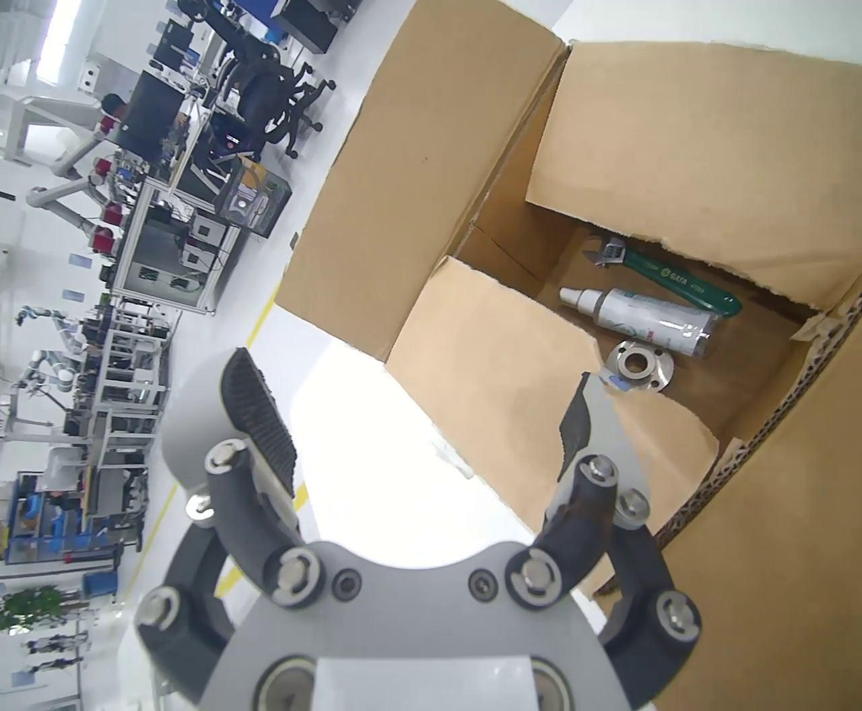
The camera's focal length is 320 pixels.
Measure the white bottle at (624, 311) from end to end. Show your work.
True size ≈ 13.9 cm
Edges: (560, 293), (709, 336)
Apparent size = sqrt((709 - 560)^2 + (336 - 293)^2) = 155 px
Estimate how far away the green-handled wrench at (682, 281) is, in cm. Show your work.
True size ≈ 13.7 cm
Edges: (600, 248), (741, 305)
Apparent size = sqrt((741 - 600)^2 + (305 - 248)^2) = 152 px
Distance = focal length * true size / apparent size = 320 * 13.7 / 152 = 28.8 cm
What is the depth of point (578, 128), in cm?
23.8
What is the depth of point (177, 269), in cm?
307.1
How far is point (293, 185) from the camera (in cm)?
255.9
